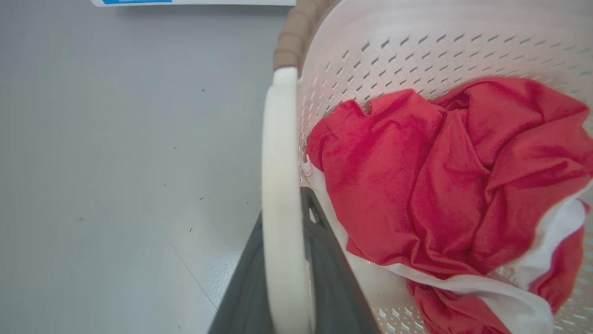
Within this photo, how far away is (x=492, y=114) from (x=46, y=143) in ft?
1.391

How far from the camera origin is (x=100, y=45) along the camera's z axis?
0.793 feet

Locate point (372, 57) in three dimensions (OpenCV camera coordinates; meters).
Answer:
(0.054, -0.084, 0.159)

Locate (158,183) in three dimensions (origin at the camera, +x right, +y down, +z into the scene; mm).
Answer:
(-143, 6, 234)

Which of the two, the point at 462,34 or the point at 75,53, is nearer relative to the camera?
the point at 462,34

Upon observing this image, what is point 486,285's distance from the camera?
14.2cm

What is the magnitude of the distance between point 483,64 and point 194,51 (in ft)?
0.909

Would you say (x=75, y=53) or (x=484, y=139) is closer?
(x=484, y=139)

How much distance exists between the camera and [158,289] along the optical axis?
0.733 ft

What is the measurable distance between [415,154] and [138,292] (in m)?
0.292

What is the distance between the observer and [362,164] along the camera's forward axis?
0.182 m

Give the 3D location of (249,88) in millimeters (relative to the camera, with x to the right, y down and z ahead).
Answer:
(-52, -97, 251)

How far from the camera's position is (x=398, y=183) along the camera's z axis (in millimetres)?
182

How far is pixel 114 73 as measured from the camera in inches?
9.46

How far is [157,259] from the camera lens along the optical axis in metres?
0.227

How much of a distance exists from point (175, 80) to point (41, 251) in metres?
0.221

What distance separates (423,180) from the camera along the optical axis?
18.0 centimetres

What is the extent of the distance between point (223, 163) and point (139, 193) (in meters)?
0.091

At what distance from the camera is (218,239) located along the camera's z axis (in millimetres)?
234

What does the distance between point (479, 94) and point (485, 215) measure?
0.098 m
